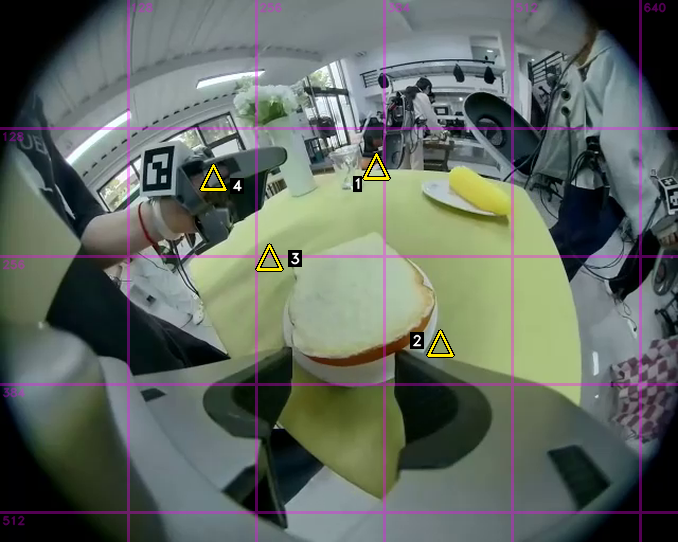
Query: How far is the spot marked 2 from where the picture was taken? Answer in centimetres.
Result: approx. 11.6 cm
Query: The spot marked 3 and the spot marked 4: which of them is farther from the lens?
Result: the spot marked 3
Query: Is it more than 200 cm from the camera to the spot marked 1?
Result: yes
